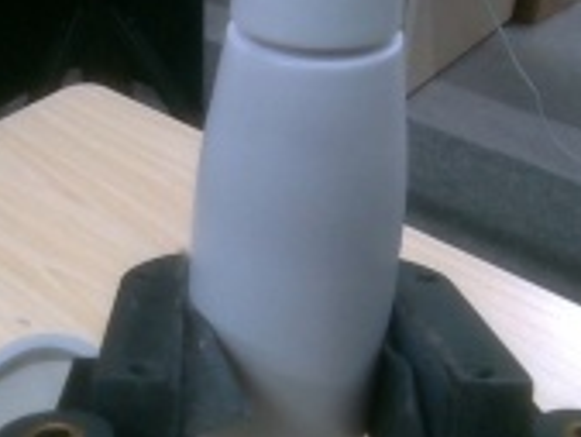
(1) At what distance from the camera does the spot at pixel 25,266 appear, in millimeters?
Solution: About 431 mm.
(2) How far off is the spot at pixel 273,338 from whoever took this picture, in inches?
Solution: About 3.4 in.
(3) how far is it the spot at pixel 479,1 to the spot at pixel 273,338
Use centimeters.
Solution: About 202.2 cm.
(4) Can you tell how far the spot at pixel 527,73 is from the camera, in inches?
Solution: About 77.3 in.
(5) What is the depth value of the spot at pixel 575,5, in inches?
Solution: About 90.0 in.
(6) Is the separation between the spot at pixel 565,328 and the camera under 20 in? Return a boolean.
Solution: True
